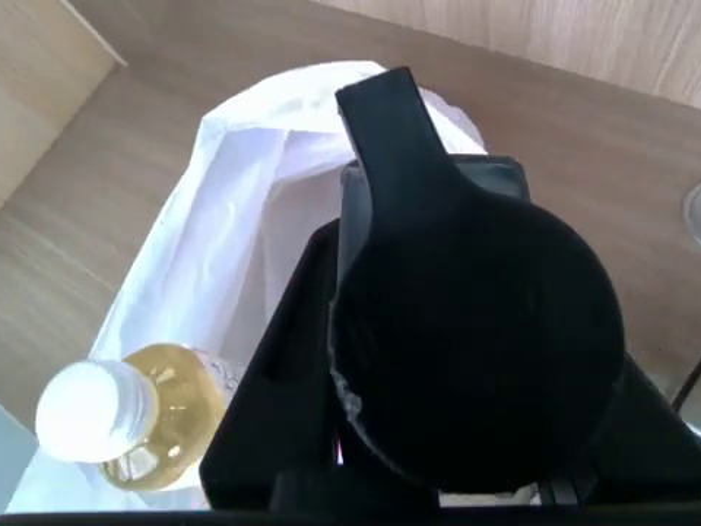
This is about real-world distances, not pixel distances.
Euclidean distance point (12,104) to point (202,355) - 374 mm
sensor-to-point (285,139) distance - 331 mm
distance from point (2,303) to point (554,170) - 512 mm
point (12,104) depth estimate - 462 mm
Euclidean distance point (85,311) to point (285,139) - 254 mm
more distant: point (202,355) or point (85,311) - point (85,311)
lens-to-point (554,170) distance - 377 mm
